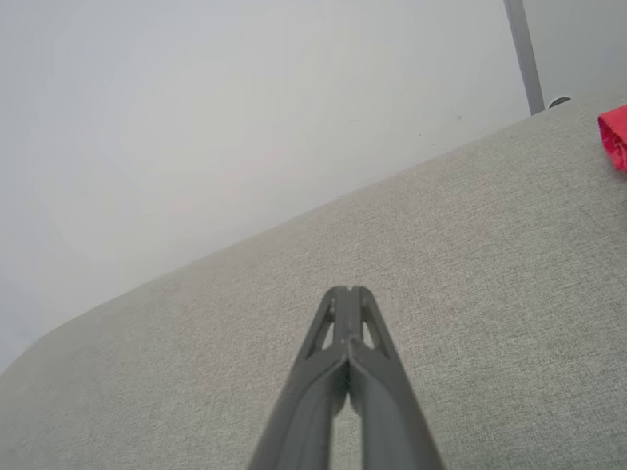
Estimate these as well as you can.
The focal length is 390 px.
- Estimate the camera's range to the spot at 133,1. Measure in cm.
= 56.6
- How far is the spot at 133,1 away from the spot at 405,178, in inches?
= 18.7
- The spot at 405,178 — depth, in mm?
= 397
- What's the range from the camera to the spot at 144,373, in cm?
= 35.1
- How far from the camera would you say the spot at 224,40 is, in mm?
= 586
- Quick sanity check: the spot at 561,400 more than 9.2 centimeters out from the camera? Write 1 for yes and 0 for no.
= 1
